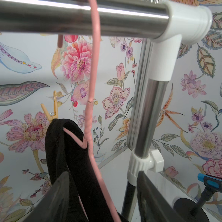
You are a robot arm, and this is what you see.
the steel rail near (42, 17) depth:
6.6 cm
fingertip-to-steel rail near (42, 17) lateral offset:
Left by 3.2 cm
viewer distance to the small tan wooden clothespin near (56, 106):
40.3 cm
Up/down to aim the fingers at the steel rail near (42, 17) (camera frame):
Up
